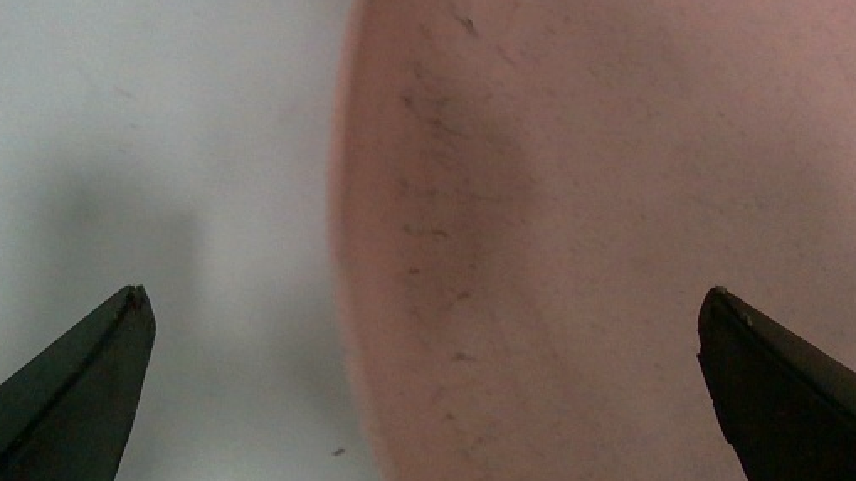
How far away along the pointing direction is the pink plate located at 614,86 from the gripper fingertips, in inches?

1.7 inches

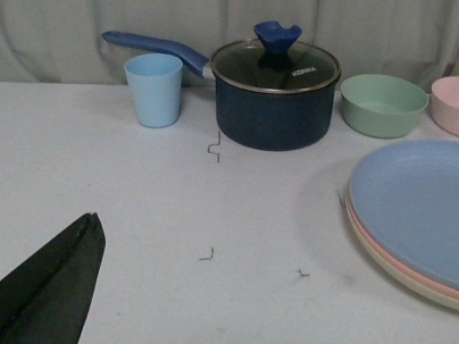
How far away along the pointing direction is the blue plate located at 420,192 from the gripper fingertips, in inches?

12.5 inches

